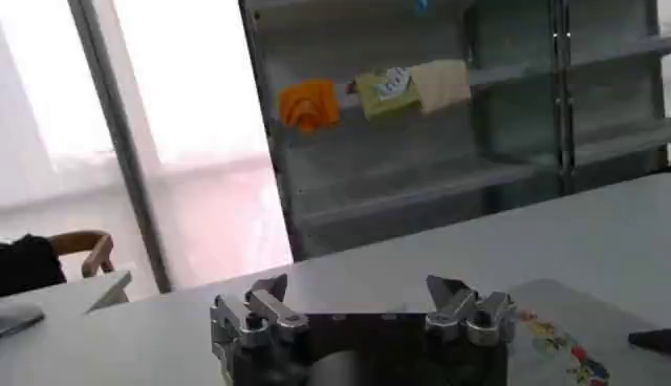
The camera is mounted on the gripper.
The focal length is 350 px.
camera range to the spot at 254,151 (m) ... 1.67
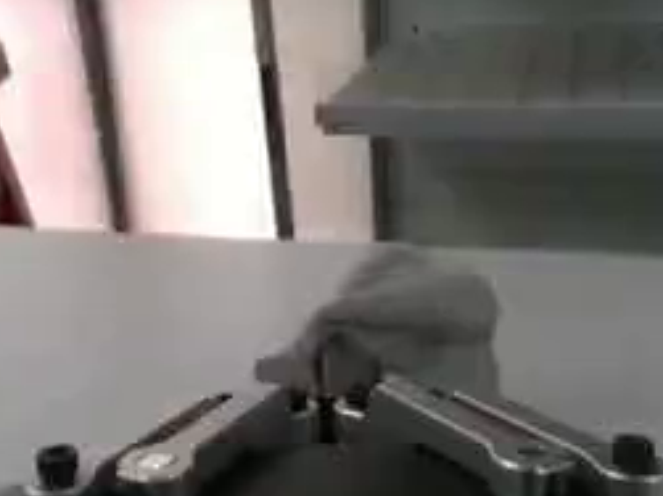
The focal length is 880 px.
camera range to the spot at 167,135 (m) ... 1.87
